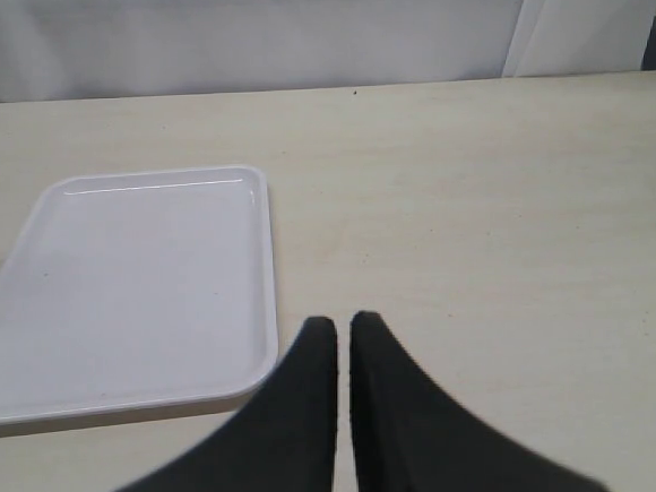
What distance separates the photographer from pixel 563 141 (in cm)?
58.7

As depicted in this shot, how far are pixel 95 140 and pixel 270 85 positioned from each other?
0.765ft

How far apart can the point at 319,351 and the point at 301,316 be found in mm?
285

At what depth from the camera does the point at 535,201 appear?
494 mm

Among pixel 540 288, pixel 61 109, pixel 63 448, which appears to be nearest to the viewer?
pixel 63 448

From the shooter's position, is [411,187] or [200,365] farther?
[411,187]

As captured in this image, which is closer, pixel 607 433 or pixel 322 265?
pixel 607 433

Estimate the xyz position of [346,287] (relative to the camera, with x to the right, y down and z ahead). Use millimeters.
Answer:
(13, 30, 404)

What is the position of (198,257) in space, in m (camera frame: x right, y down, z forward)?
(-0.101, 0.009, 0.433)

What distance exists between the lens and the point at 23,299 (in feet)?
1.294

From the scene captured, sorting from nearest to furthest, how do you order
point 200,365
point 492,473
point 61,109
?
point 492,473, point 200,365, point 61,109

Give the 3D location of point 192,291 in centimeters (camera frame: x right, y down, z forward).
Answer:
(-9.7, 3.2, 40.2)

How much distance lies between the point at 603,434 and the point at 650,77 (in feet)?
1.976

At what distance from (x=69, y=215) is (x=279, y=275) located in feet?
0.669

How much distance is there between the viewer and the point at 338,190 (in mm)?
513

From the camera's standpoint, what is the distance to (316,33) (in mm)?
681

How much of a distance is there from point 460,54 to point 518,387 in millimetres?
508

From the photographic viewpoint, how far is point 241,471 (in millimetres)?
62

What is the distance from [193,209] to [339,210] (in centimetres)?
12.8

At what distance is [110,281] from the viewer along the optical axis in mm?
411

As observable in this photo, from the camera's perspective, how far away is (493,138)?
59.6 centimetres

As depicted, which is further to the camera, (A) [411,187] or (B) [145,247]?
(A) [411,187]

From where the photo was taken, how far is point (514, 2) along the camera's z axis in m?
0.678
